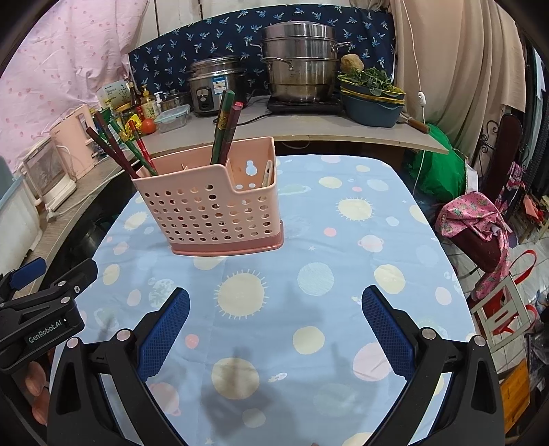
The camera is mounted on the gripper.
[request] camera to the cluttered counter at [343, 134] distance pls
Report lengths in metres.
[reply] 0.547 m
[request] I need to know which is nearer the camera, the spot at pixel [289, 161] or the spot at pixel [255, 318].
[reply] the spot at pixel [255, 318]
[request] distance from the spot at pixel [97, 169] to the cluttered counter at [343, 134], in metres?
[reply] 0.805 m
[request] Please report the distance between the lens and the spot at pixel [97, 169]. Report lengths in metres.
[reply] 0.511 m
